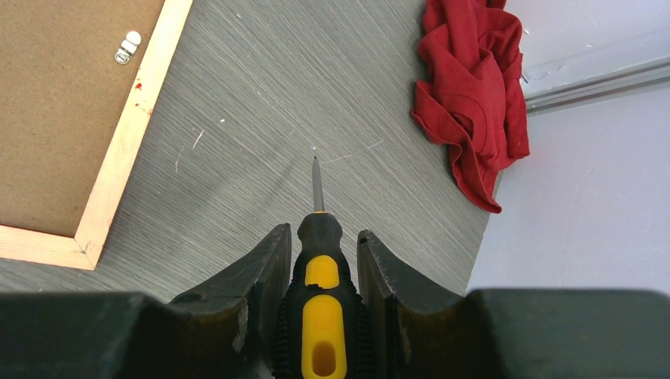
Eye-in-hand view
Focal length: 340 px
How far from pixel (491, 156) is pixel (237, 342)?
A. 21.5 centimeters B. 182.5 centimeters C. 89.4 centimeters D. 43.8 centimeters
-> D. 43.8 centimeters
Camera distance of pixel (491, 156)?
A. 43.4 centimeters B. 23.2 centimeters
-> A. 43.4 centimeters
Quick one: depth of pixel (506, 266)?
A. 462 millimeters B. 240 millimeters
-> A. 462 millimeters
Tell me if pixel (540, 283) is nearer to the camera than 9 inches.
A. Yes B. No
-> B. No
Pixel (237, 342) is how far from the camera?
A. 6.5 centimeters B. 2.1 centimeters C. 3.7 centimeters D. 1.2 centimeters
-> A. 6.5 centimeters
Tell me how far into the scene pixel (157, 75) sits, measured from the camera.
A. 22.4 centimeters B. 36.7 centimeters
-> A. 22.4 centimeters
